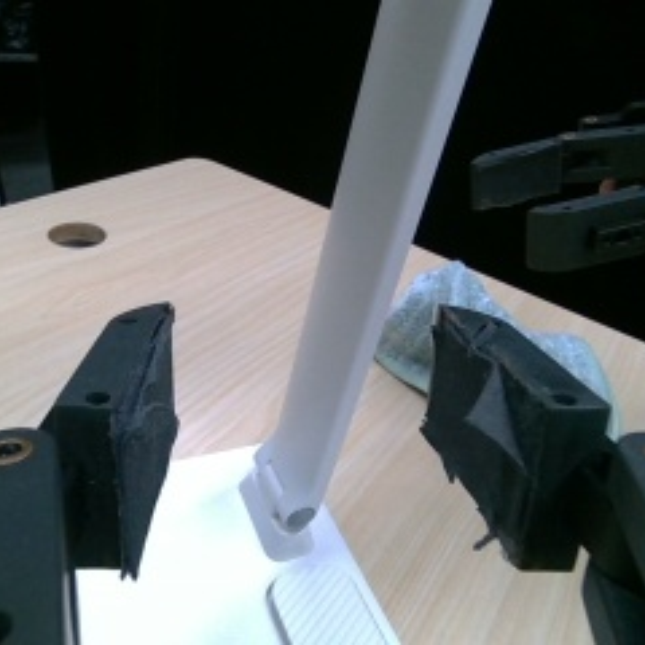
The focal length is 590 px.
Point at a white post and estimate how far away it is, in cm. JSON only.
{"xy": [428, 30], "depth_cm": 15.4}
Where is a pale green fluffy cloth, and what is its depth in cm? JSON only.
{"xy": [447, 286], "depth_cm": 37.5}
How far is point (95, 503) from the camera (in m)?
0.07
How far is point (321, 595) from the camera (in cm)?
24.5
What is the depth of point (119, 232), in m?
0.52
